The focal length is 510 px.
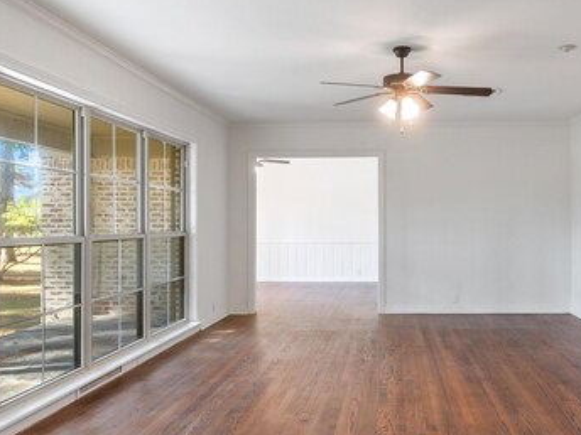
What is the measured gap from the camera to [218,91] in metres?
5.34

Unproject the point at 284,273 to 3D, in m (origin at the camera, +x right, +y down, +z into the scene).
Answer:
(-0.06, 1.19, 10.95)

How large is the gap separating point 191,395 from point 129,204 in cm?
191

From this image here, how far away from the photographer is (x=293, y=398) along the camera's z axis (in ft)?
11.7

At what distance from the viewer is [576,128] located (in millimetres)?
5877

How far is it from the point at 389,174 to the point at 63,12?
4.15 meters

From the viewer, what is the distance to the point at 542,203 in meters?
6.21

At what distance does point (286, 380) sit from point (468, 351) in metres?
1.77

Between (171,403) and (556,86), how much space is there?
4.27 meters

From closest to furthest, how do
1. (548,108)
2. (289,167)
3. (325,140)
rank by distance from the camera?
(548,108)
(325,140)
(289,167)

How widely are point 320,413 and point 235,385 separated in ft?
3.00

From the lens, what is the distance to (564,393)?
10.8 ft

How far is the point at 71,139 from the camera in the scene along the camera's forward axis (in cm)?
414

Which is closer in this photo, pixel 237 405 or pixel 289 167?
pixel 237 405

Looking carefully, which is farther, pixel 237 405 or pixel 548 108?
pixel 548 108

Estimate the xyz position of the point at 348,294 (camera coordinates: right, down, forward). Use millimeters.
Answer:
(1016, 1308, 8669)

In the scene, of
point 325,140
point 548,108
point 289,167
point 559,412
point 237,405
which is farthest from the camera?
point 289,167

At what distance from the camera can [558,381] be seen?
3.54m

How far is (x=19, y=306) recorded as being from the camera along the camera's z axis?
3547 mm

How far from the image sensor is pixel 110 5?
336 centimetres

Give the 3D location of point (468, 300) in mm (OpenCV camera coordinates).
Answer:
(2326, 1094, 6393)

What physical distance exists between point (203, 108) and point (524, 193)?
13.3 ft

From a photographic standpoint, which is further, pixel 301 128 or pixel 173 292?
pixel 301 128
